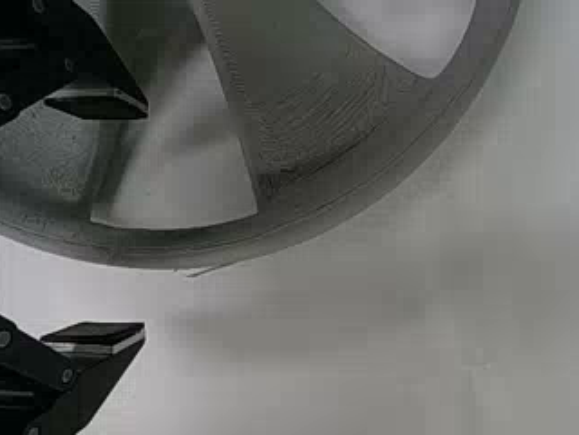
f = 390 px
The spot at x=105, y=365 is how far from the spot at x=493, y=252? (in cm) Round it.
Roughly 17 cm.

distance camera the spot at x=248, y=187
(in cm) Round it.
Estimated at 19 cm.

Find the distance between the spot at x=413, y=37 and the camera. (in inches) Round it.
Somewhere near 7 in.

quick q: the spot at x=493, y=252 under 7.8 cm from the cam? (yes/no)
no

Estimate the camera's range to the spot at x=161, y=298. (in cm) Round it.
Estimated at 20 cm.

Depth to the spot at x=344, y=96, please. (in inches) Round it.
Somewhere near 7 in.

